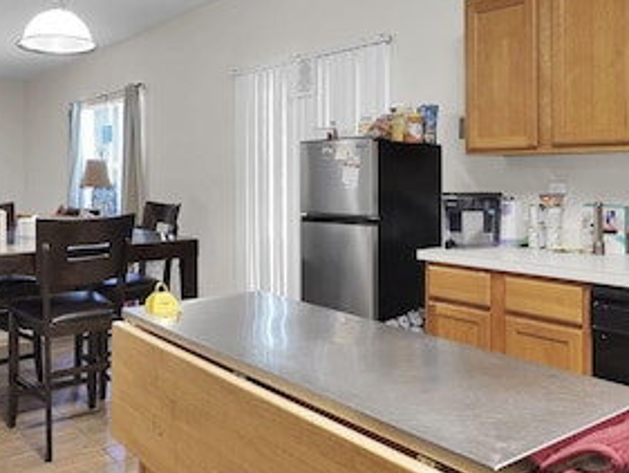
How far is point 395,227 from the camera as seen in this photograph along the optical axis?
3266mm

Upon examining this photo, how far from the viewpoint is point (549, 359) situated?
2.59m

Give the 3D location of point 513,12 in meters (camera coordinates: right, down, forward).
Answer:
(0.87, -0.99, 2.93)

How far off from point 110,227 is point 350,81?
6.12ft

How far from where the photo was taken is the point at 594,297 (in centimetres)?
244

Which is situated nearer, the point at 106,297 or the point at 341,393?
the point at 341,393

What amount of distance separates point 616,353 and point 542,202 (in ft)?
2.70

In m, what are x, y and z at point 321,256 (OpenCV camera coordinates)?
(0.02, 0.09, 3.45)

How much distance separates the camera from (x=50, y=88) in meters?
8.54

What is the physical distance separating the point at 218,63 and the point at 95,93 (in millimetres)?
2672

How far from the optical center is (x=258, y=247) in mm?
4958

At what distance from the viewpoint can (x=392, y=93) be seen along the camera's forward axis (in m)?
3.83

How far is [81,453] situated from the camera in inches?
118

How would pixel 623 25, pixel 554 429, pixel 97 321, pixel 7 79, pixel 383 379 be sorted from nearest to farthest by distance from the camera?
pixel 554 429, pixel 383 379, pixel 623 25, pixel 97 321, pixel 7 79

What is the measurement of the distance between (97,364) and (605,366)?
2.31 meters

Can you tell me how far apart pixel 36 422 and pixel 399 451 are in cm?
279

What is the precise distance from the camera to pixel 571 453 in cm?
97

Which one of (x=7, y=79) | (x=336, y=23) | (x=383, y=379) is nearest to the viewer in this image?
(x=383, y=379)

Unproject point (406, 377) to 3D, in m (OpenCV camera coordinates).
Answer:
(0.17, 0.26, 1.31)

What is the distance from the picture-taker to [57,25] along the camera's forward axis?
3.31 m

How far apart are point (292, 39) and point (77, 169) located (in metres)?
4.15

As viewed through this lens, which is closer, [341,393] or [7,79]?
[341,393]

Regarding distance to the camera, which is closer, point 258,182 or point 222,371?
point 222,371
